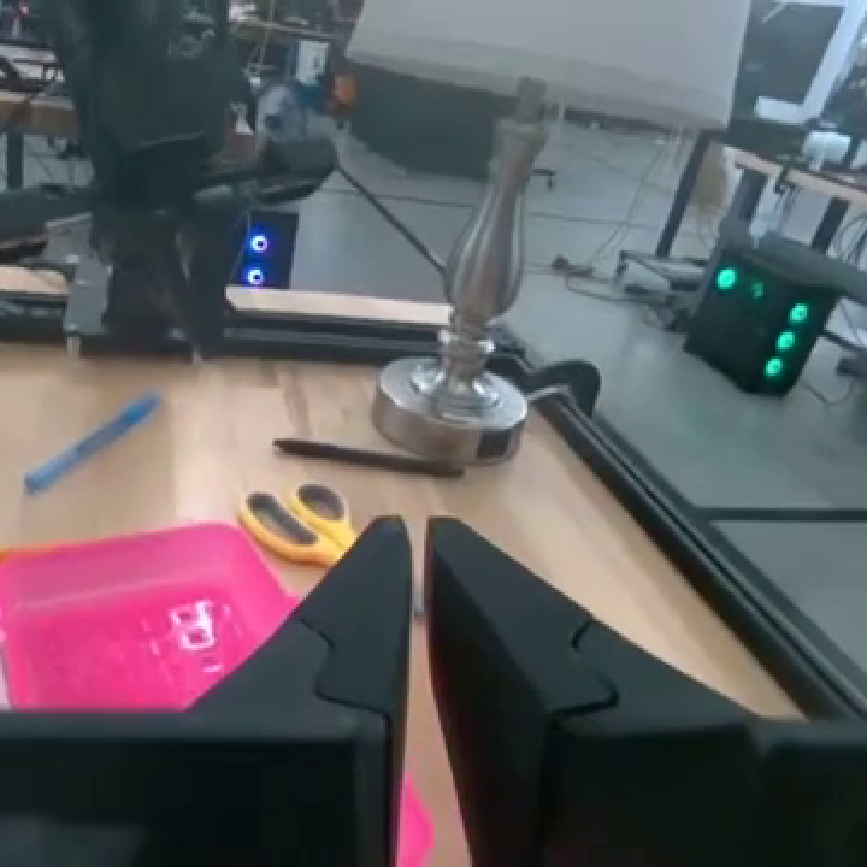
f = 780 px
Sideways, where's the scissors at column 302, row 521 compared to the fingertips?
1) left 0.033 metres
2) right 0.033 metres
1) left 0.033 metres
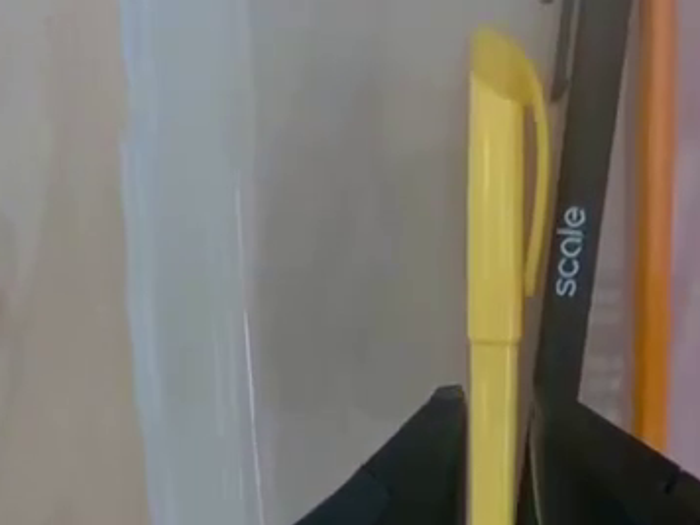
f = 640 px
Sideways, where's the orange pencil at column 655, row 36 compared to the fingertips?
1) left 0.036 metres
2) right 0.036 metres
2) right 0.036 metres
